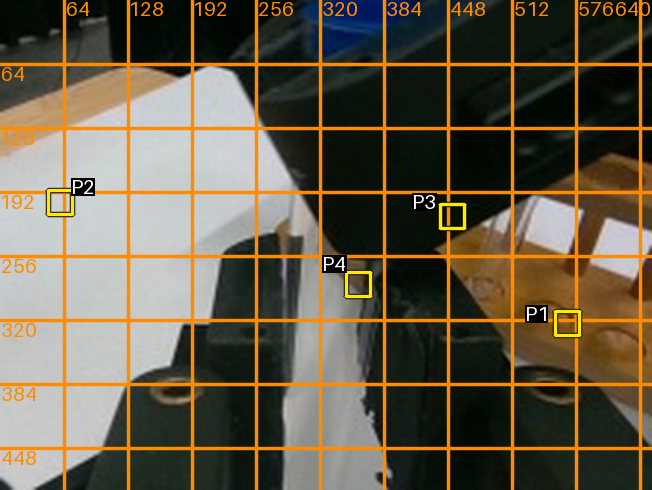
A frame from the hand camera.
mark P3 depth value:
7.1cm
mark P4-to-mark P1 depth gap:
20.7cm
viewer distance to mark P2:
36.0cm
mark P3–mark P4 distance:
1.8cm
